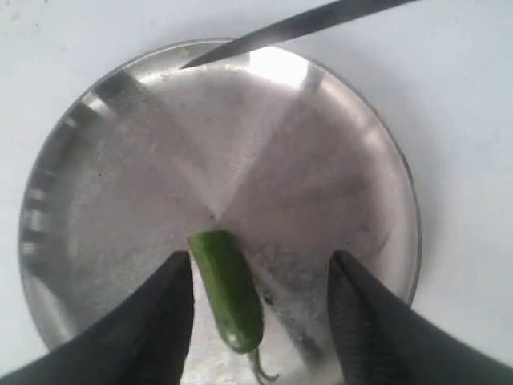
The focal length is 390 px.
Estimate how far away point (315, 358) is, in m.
0.24
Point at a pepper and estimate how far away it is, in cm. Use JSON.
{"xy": [228, 289], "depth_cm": 23.4}
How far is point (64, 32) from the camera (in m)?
0.32
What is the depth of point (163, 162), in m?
0.28
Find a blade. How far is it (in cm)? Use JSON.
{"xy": [296, 27], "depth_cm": 29.6}
